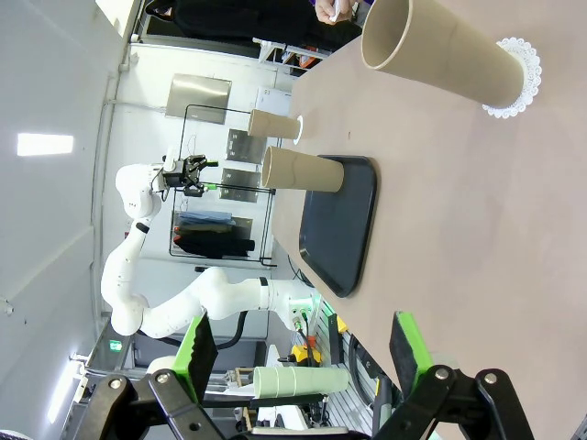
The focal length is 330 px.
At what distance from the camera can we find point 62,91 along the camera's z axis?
2280 mm

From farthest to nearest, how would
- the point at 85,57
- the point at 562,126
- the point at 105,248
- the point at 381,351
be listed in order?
1. the point at 105,248
2. the point at 85,57
3. the point at 381,351
4. the point at 562,126

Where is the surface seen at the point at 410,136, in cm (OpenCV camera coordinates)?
(16.6, -13.7, 46.1)

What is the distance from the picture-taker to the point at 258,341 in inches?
196.46

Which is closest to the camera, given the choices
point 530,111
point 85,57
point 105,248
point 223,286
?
point 530,111

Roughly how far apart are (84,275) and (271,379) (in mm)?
3869

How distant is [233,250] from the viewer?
4.43 m

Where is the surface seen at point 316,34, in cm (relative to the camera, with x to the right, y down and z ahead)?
(13.9, -145.0, 219.4)

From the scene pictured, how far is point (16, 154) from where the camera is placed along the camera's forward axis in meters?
1.76

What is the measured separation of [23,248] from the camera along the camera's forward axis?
2027 mm

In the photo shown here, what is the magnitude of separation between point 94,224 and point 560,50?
4597mm

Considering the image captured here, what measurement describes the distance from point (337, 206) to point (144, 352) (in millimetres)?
4998

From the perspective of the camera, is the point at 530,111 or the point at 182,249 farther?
the point at 182,249

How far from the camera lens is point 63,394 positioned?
8.292 feet

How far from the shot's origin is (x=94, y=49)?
106.19 inches

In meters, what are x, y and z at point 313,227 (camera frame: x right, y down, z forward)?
(0.036, -0.002, 0.808)

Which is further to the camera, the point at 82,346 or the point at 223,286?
the point at 82,346

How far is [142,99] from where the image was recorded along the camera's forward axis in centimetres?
379.9

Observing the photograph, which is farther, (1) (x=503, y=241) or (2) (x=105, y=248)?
(2) (x=105, y=248)

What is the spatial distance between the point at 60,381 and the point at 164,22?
15.372 feet

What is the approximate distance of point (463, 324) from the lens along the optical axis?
330 millimetres

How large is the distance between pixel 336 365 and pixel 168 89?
4109mm

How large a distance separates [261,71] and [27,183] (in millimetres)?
3229
